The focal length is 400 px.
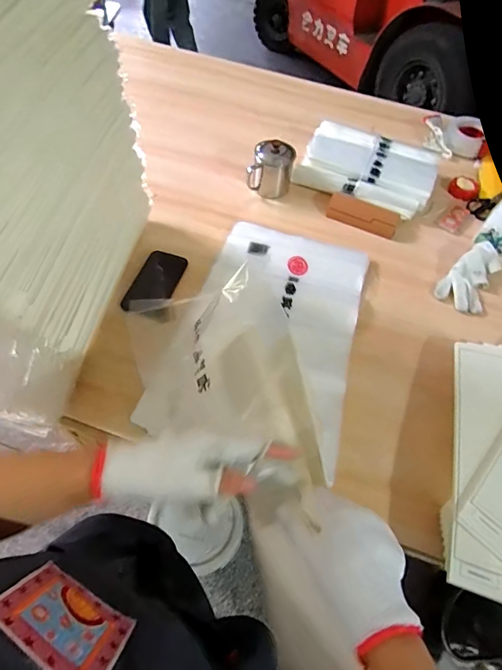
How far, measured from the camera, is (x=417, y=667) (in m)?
0.276

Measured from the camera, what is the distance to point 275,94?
1139mm

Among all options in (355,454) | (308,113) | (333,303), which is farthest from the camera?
(308,113)

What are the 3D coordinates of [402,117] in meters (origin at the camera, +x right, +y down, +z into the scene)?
(0.429, -0.614, 1.135)

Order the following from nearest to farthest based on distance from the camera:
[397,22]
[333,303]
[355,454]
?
[355,454] < [333,303] < [397,22]

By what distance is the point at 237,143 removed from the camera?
1.021m

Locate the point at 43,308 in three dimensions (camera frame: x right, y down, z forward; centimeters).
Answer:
(-23.8, -3.1, 46.0)

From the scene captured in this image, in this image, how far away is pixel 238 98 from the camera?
3.699 feet

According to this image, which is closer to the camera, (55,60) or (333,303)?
(55,60)

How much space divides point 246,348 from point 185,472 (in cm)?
17.0

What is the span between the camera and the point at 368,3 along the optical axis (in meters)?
2.219

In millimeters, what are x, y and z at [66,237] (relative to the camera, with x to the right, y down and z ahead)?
(-222, -116, 482)

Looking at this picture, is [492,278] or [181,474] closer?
[181,474]

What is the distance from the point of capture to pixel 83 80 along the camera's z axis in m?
0.456

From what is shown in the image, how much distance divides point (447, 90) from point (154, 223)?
201.8 cm

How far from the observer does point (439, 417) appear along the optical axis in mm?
637

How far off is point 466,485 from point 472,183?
73.8cm

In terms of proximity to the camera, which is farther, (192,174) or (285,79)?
(285,79)

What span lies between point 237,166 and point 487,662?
1442mm

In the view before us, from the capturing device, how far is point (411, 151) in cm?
92.9

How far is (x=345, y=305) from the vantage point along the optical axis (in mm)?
749

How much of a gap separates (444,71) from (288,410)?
231.0 cm

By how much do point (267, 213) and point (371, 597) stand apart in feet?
2.503
